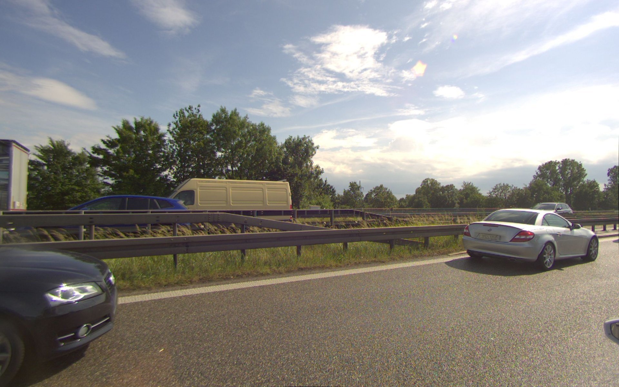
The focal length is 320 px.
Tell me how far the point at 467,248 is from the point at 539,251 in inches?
55.4

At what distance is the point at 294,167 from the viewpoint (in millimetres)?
32955

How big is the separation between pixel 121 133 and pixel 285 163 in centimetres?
1464

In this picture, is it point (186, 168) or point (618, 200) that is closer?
point (618, 200)

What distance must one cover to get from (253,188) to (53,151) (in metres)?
9.02

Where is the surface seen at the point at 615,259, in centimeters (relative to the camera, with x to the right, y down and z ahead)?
(765, 153, 799)

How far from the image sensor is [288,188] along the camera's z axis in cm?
1624

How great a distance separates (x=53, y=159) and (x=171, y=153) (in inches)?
558

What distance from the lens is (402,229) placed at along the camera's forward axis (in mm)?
8580

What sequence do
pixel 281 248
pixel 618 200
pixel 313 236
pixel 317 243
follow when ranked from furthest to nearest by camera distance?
pixel 618 200, pixel 317 243, pixel 281 248, pixel 313 236

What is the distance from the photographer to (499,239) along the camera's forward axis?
6.92 meters

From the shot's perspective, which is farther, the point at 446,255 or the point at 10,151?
the point at 10,151

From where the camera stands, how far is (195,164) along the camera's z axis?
27731mm

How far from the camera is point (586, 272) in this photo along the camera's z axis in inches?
259

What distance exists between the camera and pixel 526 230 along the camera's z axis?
22.4 ft

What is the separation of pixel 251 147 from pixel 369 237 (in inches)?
850

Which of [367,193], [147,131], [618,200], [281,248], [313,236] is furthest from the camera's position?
[367,193]

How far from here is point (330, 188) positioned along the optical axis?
7421 centimetres

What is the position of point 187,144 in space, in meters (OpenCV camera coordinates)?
(-10.54, -4.21, 26.96)

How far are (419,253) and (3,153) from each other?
16977mm

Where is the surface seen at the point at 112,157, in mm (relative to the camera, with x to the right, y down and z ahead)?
(-16183, -2992, 25729)

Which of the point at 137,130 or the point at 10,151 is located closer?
the point at 10,151

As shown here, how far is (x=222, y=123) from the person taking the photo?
28.6 m
